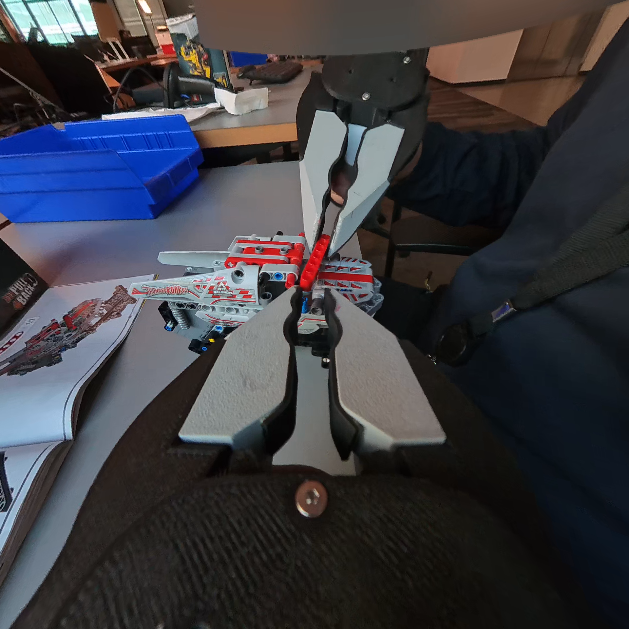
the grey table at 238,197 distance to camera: 457 millimetres
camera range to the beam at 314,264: 159 millimetres
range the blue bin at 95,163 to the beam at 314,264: 395 millimetres
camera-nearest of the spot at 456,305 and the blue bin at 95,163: the spot at 456,305
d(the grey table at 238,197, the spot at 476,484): 495 millimetres
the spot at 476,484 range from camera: 56 millimetres
